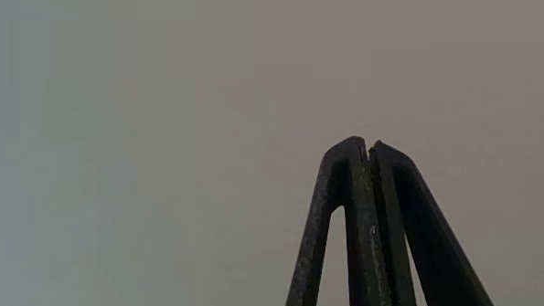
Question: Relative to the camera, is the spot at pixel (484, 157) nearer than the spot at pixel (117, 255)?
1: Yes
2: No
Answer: 1

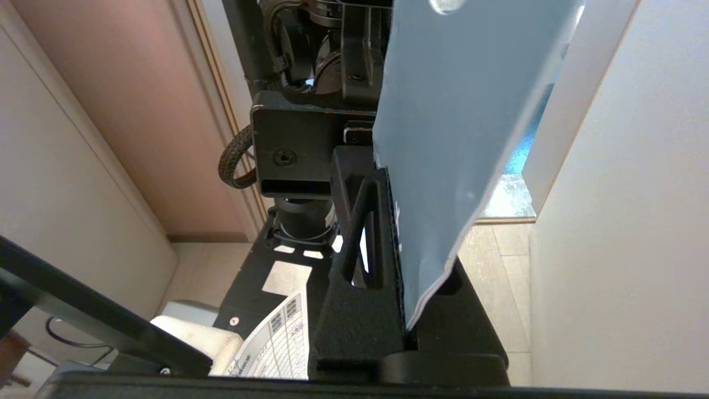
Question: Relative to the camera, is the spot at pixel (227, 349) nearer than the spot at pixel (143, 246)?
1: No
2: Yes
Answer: 2

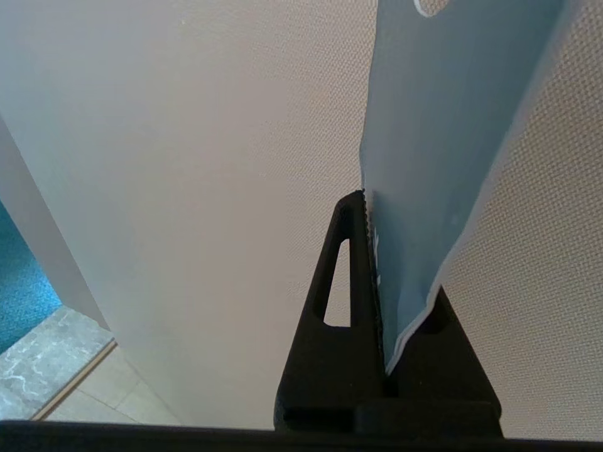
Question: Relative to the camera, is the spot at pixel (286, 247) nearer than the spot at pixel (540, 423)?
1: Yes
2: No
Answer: 2

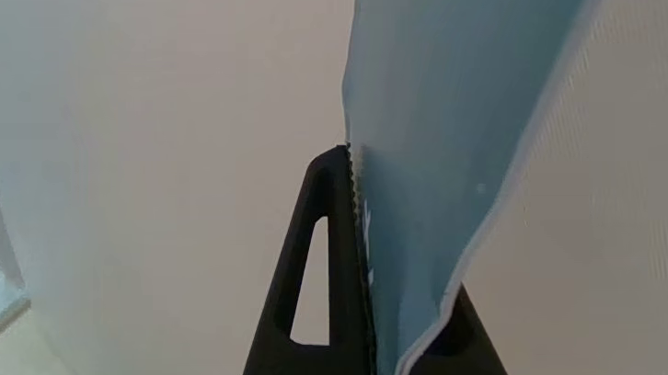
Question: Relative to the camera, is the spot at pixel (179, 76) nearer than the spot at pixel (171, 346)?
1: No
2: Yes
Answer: 2

